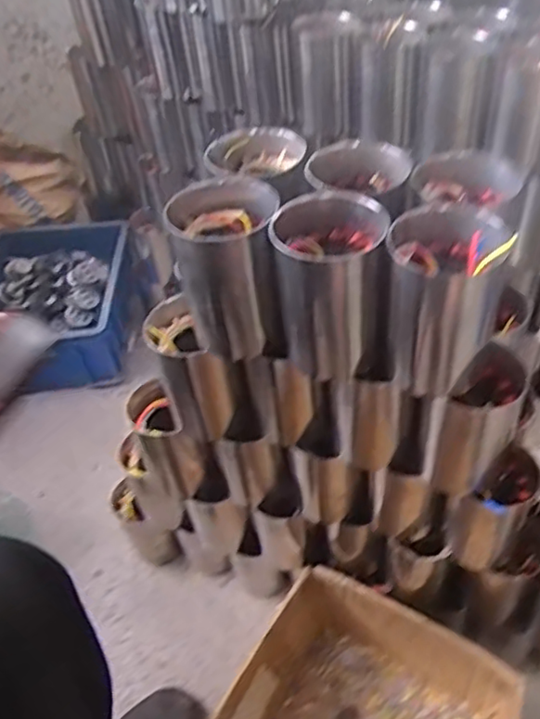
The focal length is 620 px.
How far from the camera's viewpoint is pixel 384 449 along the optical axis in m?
0.615

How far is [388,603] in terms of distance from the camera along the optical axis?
0.778m

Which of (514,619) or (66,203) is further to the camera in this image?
(66,203)

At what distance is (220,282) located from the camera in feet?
1.732

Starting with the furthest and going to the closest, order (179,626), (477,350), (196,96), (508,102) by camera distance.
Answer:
1. (196,96)
2. (179,626)
3. (508,102)
4. (477,350)

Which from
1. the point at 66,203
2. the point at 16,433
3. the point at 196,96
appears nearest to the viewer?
the point at 196,96

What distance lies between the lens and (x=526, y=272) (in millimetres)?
844

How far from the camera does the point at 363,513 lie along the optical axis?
0.707 meters

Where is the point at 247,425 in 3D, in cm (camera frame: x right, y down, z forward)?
(-2.2, 7.0, 66.2)

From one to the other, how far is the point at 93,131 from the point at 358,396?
100.6 centimetres

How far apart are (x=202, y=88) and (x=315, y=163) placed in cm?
46.8

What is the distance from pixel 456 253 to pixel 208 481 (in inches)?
16.55

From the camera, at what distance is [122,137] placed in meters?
1.328

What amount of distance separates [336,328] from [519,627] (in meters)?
0.484

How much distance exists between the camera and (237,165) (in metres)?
0.608

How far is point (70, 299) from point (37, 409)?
246 millimetres

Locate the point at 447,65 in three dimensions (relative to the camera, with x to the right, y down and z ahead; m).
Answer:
(0.217, -0.357, 0.745)

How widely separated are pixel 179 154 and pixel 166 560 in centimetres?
66.8

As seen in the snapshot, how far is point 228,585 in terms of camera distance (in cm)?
94.4

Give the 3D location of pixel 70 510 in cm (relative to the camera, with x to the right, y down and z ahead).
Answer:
(-32.6, 25.1, 106.1)

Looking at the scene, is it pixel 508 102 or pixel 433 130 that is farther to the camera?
pixel 433 130

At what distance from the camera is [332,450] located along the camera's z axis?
64.1cm

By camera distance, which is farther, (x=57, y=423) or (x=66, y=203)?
(x=66, y=203)
